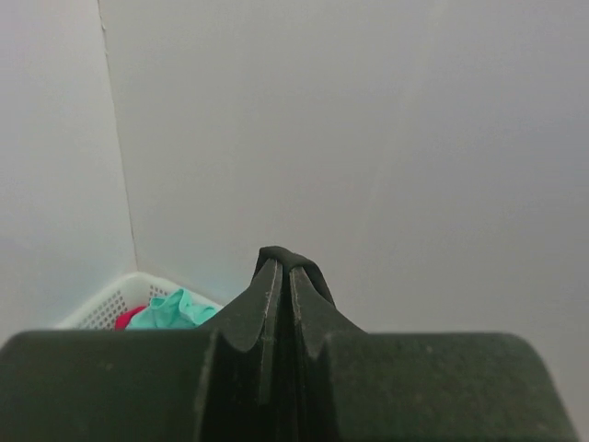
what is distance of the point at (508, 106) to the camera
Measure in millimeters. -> around 327 millimeters
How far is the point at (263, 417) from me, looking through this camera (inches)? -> around 2.5 inches
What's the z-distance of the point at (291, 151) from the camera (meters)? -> around 0.441 meters
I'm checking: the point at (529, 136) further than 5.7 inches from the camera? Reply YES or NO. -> YES
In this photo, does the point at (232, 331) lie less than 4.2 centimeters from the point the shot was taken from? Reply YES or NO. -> NO
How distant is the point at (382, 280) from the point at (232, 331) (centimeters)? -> around 43.3 centimeters
